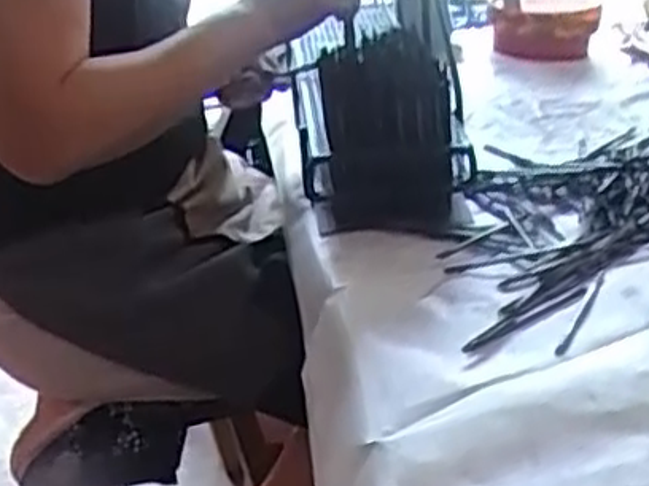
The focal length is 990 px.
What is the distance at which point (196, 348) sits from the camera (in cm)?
94.7

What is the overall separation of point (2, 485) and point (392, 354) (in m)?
0.890

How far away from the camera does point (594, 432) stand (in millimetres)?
589

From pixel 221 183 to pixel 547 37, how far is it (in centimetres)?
58.9

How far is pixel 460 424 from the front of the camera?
1.971 ft

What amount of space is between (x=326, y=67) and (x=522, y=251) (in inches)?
10.20

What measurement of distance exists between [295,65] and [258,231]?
17.8cm

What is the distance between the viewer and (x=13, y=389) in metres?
1.576

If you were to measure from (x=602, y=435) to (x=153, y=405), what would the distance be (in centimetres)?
51.6

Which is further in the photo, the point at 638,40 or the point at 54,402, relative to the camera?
the point at 638,40

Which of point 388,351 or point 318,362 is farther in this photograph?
point 318,362

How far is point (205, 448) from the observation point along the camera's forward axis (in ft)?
4.455

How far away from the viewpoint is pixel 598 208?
2.891 ft

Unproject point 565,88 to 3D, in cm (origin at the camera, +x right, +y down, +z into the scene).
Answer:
(30.5, -19.7, 124.5)

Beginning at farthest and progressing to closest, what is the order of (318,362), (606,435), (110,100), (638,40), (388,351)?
(638,40) > (110,100) > (318,362) > (388,351) > (606,435)

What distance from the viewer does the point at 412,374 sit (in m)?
0.657

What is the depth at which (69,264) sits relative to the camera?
0.875m

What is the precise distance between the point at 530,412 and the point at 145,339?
1.417 feet

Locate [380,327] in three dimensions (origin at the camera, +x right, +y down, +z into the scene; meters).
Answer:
(0.042, 0.063, 0.731)

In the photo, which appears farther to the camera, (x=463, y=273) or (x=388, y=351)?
(x=463, y=273)

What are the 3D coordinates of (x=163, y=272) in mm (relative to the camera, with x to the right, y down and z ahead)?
(-149, 27, 921)

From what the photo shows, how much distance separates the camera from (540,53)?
1.375m

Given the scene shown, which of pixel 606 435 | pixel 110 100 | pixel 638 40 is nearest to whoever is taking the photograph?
pixel 606 435
